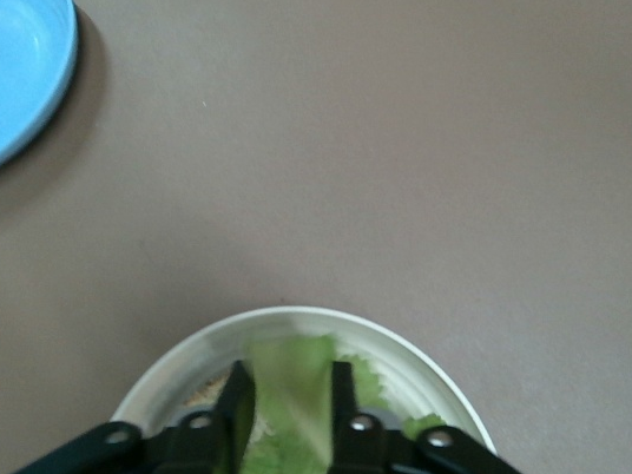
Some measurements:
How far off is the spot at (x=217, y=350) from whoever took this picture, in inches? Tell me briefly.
Measured from the camera, the spot at (x=217, y=350) is 9.3 in away.
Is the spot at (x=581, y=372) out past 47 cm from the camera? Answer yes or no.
no
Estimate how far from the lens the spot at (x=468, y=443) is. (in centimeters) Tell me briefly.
Relative to the camera, the spot at (x=468, y=443) sits at a depth of 10.8 cm.
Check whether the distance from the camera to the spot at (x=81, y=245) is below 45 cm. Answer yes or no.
yes
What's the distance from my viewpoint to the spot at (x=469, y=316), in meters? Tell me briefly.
In this image, the depth of the spot at (x=469, y=316) is roughly 0.249 m.
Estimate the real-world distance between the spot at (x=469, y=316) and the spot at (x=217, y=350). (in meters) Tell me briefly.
From the spot at (x=469, y=316) to the spot at (x=217, y=350) it is 0.136 m.
